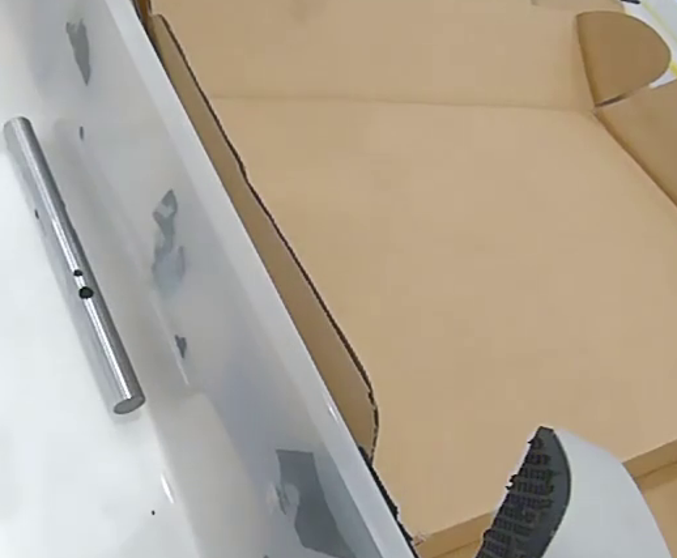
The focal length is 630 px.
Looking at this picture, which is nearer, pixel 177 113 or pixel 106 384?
pixel 177 113

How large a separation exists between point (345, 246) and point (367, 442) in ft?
0.404

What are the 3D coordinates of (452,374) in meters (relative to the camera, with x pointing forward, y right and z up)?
(0.245, 0.040, -0.037)

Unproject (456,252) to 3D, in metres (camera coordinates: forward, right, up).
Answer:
(0.297, 0.048, 0.009)

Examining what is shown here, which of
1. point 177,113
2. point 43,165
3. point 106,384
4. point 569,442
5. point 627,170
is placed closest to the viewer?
point 569,442

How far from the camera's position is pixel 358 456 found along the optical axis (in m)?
0.157

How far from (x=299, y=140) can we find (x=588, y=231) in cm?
15.6

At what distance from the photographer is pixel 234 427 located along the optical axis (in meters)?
0.197

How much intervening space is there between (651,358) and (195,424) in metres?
0.209

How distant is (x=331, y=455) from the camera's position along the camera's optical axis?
158 millimetres

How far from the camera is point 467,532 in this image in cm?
21.2

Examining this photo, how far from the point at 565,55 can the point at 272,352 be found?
0.353 m

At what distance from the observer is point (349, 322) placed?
0.241 m

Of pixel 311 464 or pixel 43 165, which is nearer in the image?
pixel 311 464

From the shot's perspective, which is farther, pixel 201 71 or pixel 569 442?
pixel 201 71

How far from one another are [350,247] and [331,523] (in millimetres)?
132

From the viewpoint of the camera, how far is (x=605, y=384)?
280 mm

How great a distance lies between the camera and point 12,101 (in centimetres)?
29.4

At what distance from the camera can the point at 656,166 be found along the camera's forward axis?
1.403 feet

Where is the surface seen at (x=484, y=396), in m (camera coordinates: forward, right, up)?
(0.244, 0.052, -0.045)

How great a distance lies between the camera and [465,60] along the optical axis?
1.310 ft

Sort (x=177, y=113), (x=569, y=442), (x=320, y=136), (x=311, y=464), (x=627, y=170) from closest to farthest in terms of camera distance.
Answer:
(x=569, y=442) < (x=311, y=464) < (x=177, y=113) < (x=320, y=136) < (x=627, y=170)

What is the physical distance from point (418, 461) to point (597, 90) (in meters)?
0.329
